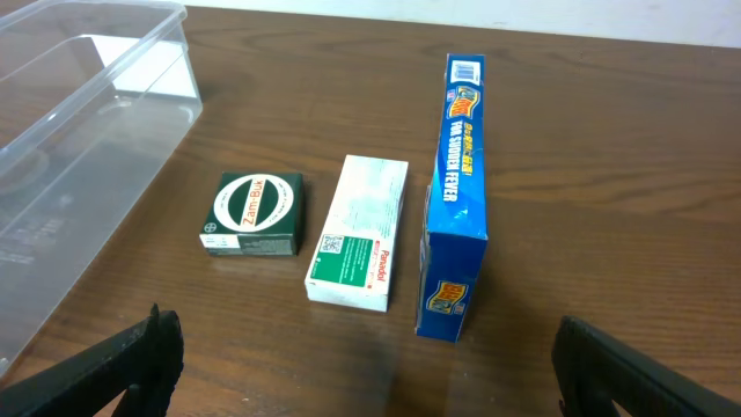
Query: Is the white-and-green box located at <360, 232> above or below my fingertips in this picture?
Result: above
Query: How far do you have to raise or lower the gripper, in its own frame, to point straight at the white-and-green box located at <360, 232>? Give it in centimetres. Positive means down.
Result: 4.8
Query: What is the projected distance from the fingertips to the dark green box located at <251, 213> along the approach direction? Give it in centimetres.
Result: 16.3
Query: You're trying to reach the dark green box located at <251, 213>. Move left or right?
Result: left
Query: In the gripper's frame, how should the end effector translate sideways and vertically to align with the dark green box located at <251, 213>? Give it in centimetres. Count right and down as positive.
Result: [-8.1, 4.1]
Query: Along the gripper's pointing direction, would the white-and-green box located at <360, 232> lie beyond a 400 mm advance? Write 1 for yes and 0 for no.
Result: 0
